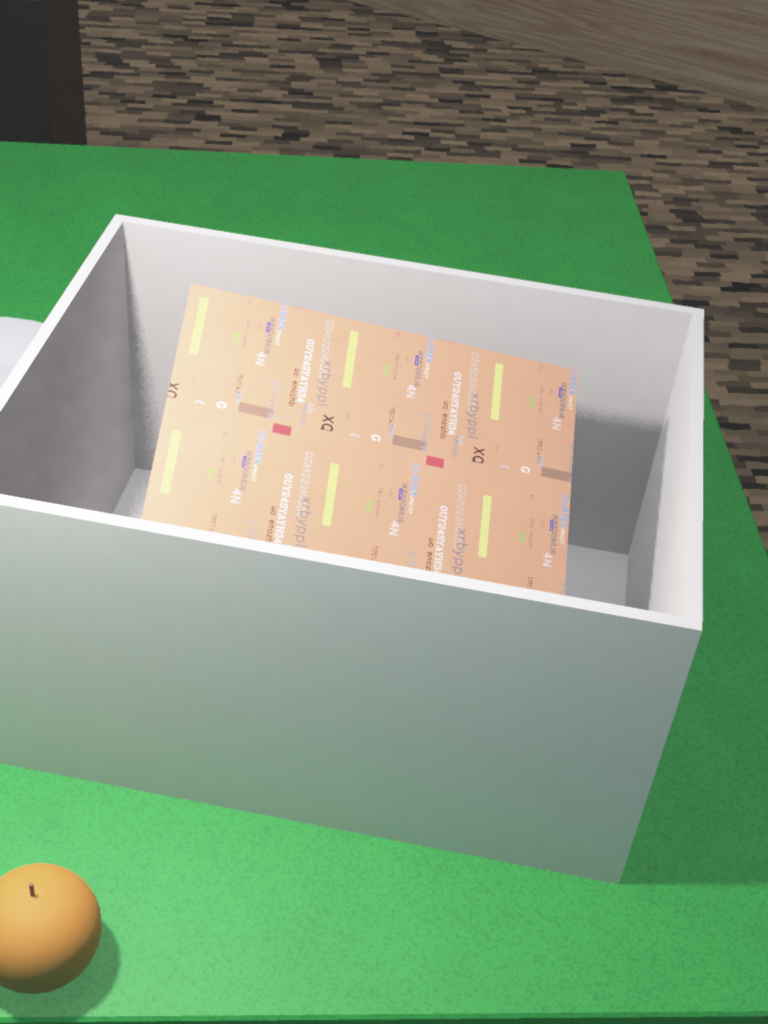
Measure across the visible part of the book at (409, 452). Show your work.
Real size ≈ 24.0 cm
Opposite edges: (166, 401), (570, 487)
Size in the image = √((570 - 166)² + (487 - 401)²) = 413 px
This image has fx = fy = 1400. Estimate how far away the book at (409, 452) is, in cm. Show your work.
Depth = focal length · real size / size in the image = 1400 · 24.0 / 413 = 81.4 cm
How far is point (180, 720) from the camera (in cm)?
81.3
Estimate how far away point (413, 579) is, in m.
0.707
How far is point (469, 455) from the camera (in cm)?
81.8
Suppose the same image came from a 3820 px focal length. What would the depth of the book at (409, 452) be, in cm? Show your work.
Depth = focal length · real size / size in the image = 3820 · 24.0 / 413 = 222.0 cm
